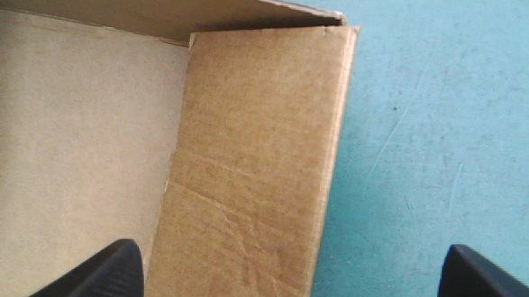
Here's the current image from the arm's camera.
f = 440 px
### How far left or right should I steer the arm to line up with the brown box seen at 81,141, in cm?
Left by 12.6cm.

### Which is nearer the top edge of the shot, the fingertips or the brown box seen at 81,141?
The brown box seen at 81,141.

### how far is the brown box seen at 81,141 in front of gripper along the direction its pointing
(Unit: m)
0.153m.

